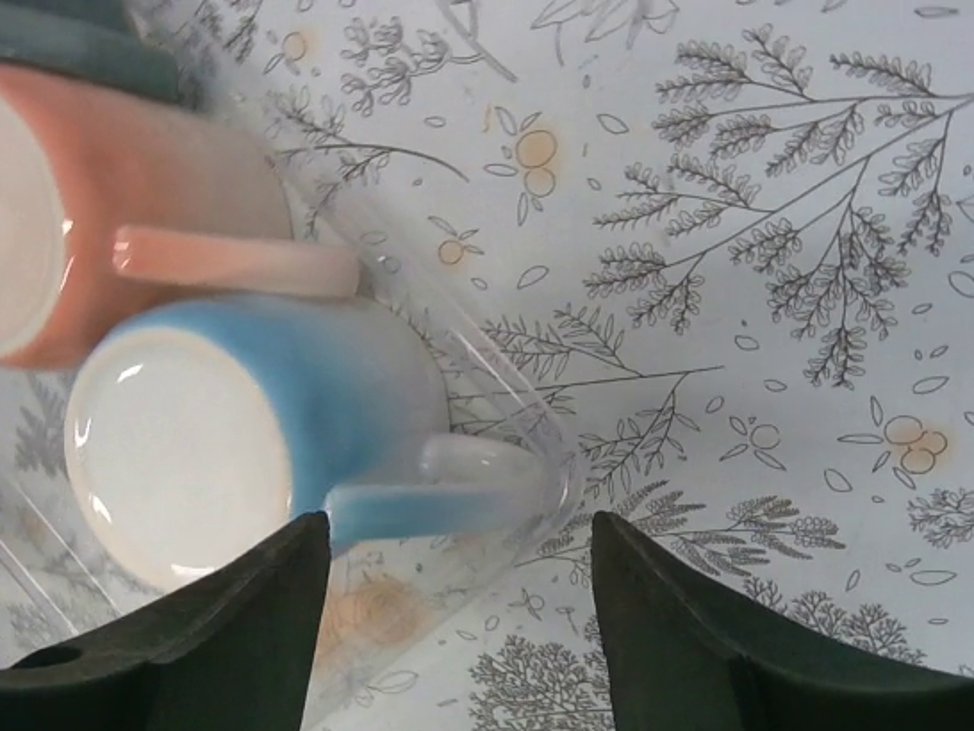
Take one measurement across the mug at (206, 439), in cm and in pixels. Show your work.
Physical span ~ 11.5 cm
Opposite edges: (66, 465), (445, 396)
Apparent span = sqrt((445 - 66)**2 + (465 - 396)**2) = 385 px
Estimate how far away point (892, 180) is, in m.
0.187
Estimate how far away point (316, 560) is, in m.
0.138
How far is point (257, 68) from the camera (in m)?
0.244
